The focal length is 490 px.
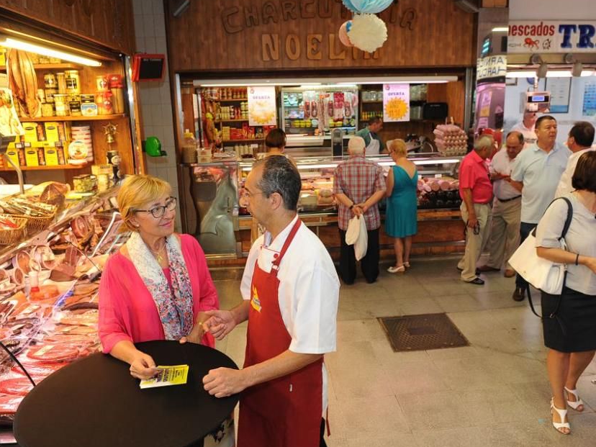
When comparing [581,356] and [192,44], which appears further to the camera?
[192,44]

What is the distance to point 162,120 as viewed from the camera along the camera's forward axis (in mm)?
7183

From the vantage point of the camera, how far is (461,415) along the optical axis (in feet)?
11.5

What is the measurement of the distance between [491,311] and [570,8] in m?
5.32

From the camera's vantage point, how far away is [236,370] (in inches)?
74.1

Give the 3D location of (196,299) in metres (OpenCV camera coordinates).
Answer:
(-0.51, 0.38, 2.49)

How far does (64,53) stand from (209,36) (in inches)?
117

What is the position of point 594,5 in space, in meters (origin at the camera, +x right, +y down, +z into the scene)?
(4.64, -3.42, 7.54)

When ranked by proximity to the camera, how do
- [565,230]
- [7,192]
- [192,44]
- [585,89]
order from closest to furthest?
1. [565,230]
2. [7,192]
3. [192,44]
4. [585,89]

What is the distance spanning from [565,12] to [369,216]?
4.84 meters

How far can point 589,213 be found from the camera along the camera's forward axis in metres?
3.04

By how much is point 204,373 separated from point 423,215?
5413 mm

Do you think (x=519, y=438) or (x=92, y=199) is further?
(x=92, y=199)

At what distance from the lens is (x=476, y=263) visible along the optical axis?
20.0 feet

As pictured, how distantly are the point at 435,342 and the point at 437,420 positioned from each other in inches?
47.8

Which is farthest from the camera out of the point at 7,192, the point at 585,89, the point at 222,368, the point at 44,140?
the point at 585,89

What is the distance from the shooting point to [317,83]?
24.7ft

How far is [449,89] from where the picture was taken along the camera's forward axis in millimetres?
8213

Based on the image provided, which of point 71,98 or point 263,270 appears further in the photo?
point 71,98

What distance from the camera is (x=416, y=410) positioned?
11.8ft

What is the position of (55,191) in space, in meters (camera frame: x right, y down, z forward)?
(-1.93, -0.25, 3.98)

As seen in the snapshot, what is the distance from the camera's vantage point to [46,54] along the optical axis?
4186 mm

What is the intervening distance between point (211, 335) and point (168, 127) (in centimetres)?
528
